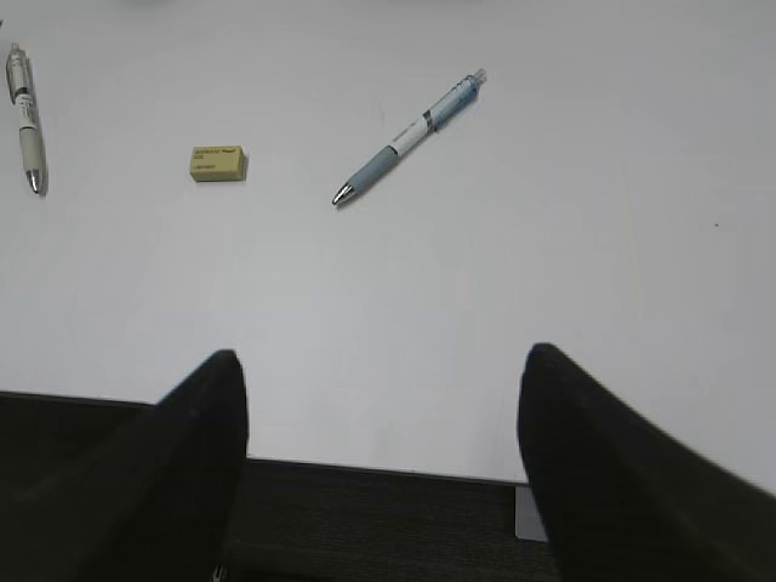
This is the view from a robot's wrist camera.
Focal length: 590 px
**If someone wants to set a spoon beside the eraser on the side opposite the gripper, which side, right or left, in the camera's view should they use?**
Left

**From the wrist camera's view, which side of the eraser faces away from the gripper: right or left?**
Left

